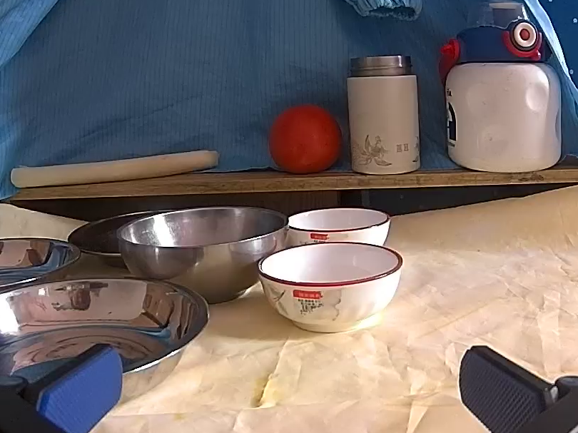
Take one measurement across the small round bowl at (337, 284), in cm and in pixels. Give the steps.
True span ≈ 7.7 cm
Edge pixels: (264, 293), (399, 280)
Apparent span = √((399 − 264)² + (293 − 280)²) = 136 px
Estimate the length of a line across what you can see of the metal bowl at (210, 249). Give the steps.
True span ≈ 10.0 cm
Edge pixels: (122, 257), (269, 253)
Apparent span = √((269 − 122)² + (257 − 253)²) = 147 px
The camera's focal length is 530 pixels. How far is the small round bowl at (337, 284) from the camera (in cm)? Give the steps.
Distance = focal length × true span ÷ apparent span = 530 × 7.7 ÷ 136 = 30.0 cm
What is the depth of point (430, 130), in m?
0.503
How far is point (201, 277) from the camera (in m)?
0.333
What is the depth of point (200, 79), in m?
0.556
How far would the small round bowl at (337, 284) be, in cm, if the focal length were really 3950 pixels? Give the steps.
Distance = focal length × true span ÷ apparent span = 3950 × 7.7 ÷ 136 = 223.6 cm
